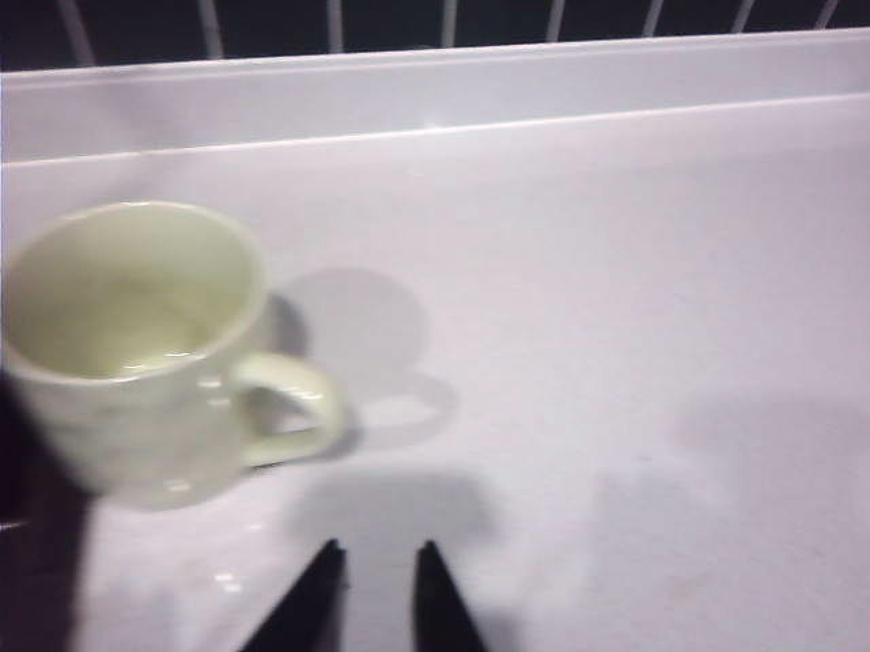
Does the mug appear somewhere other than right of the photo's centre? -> Yes.
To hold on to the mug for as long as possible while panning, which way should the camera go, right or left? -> Left.
